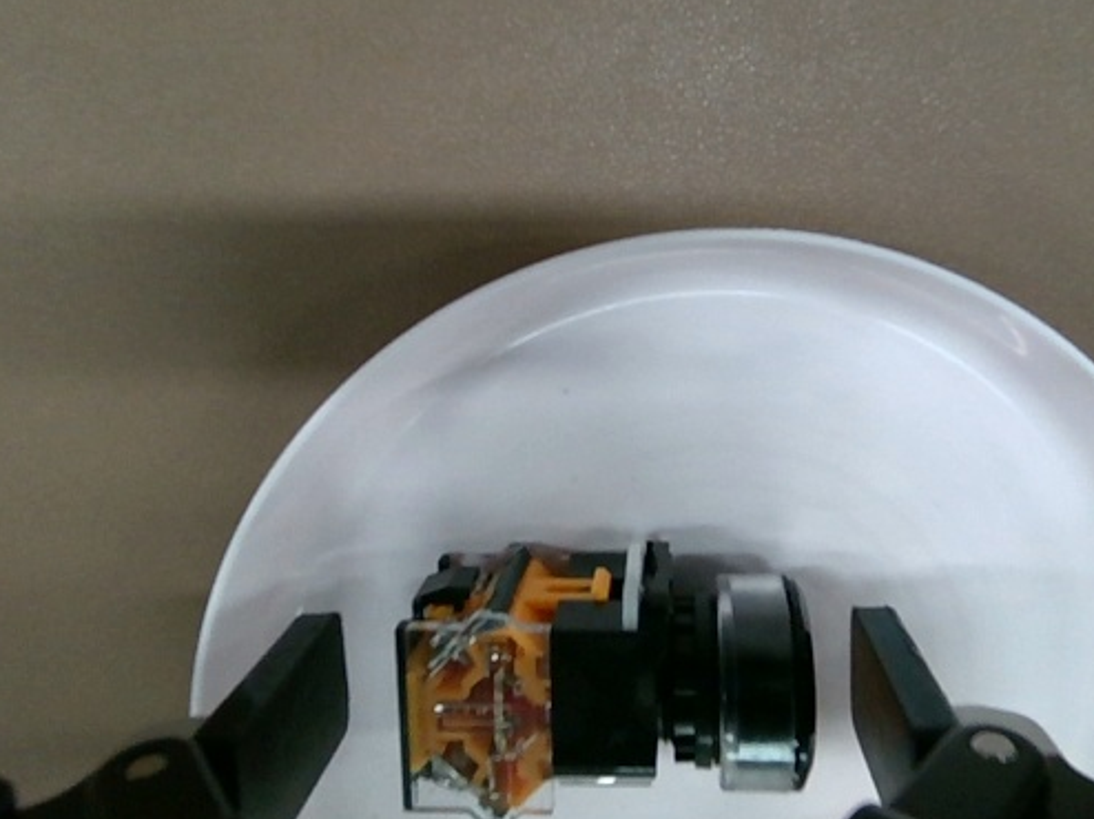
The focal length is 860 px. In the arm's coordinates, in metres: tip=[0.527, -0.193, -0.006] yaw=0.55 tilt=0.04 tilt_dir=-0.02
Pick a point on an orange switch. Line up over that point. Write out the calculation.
Orange switch: pixel (607, 687)
Where the gripper would land: (597, 625)
Error right in the picture ≈ 0.002 m
Error up in the picture ≈ 0.003 m
Picture right, in the arm's axes = (cos(yaw), sin(yaw)) = (cos(0.55), sin(0.55)) = (0.853, 0.523)
Picture up, in the arm's axes = (-sin(yaw), cos(yaw)) = (-0.523, 0.853)
Move = error right × picture right + error up × picture up = 0.002 × (0.853, 0.523) + 0.003 × (-0.523, 0.853) = (0.000, 0.004) m
Goal = tip + move = (0.527, -0.193) + (0.000, 0.004) = (0.527, -0.189) m
Length of the move = √(0.000² + 0.004²) = 0.004 m
Lined up before moving (within 0.02 m)? 0.004 < 0.02, so yes
